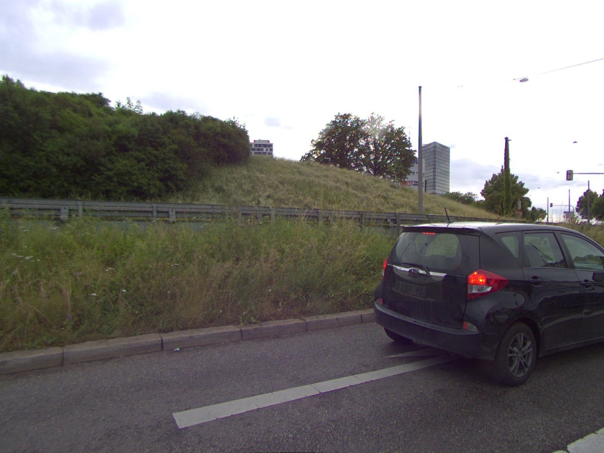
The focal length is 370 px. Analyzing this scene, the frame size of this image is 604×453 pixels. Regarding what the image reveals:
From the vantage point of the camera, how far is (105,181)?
67.1ft

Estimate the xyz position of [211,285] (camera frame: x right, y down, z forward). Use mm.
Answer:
(-1347, 846, 5489)

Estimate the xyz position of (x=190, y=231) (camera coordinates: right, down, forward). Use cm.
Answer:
(-203, 9, 672)

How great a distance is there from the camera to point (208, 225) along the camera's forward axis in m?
7.60

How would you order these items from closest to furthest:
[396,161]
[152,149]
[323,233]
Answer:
[323,233]
[152,149]
[396,161]

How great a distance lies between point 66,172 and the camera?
1937cm

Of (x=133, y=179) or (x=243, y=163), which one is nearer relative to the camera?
(x=133, y=179)

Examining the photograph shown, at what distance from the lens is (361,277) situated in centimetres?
723

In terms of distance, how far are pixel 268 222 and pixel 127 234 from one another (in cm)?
287

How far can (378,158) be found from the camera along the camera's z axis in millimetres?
53566

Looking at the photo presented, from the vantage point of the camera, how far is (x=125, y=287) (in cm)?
526

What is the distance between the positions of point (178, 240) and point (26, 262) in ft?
7.10

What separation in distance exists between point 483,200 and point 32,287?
5761 cm

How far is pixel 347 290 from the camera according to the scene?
6384 millimetres

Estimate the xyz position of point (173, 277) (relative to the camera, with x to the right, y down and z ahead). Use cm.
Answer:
(-191, 73, 545)

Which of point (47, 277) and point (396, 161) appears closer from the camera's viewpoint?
point (47, 277)

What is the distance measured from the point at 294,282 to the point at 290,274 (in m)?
0.20

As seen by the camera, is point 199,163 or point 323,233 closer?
point 323,233

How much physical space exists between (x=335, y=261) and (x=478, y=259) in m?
3.44

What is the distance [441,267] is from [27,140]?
882 inches

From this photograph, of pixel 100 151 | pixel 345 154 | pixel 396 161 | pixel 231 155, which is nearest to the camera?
pixel 100 151

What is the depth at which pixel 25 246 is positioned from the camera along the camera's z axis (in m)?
5.47

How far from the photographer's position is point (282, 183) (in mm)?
30966
